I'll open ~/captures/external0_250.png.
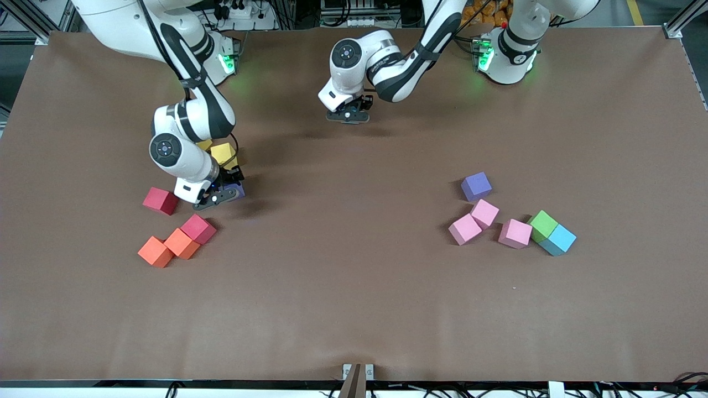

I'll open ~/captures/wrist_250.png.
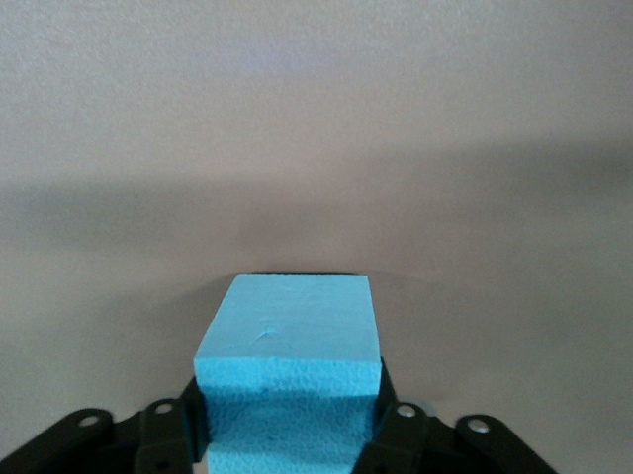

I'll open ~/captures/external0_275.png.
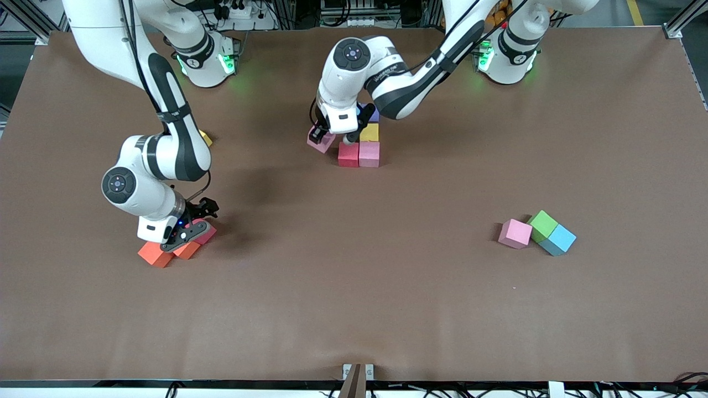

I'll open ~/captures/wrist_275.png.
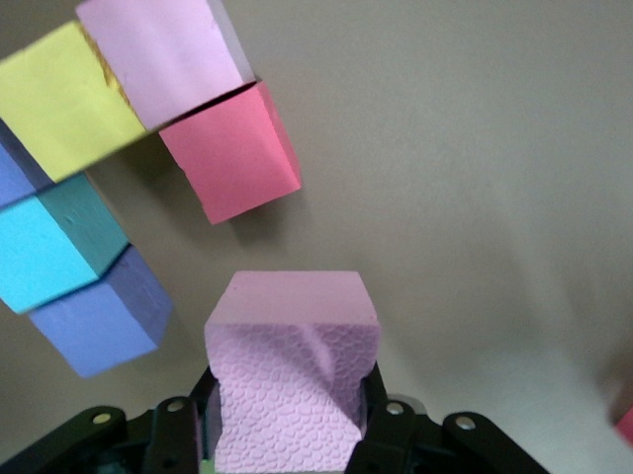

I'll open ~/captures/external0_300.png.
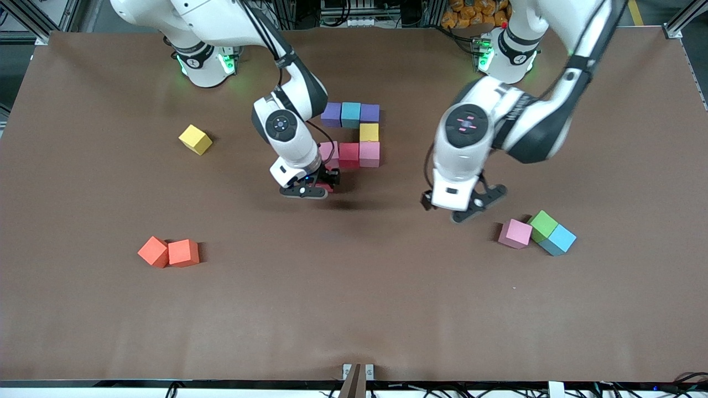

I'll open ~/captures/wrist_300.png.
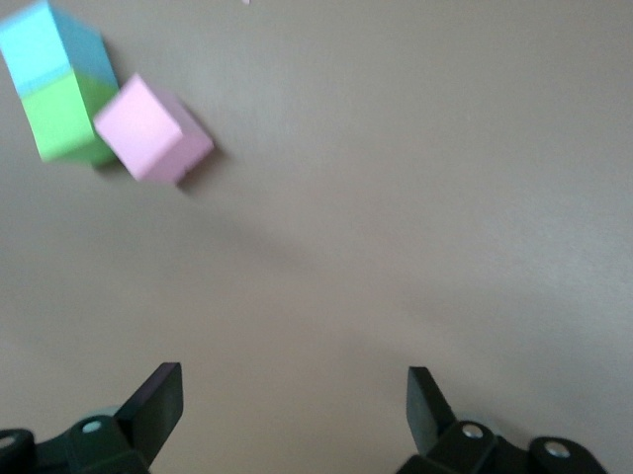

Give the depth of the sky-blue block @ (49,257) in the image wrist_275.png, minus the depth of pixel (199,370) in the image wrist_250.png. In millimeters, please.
109 millimetres

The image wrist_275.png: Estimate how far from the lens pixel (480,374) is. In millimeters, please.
366 millimetres

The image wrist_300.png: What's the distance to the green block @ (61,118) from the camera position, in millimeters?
336 millimetres

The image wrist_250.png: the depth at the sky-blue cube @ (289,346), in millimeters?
120 millimetres

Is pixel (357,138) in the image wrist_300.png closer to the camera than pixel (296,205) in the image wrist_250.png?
No

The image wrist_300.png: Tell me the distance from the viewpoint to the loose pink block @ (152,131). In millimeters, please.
324 millimetres

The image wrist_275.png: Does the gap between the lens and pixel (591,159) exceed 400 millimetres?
No

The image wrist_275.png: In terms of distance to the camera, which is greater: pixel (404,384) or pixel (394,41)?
Pixel (404,384)

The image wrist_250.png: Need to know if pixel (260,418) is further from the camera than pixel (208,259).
No

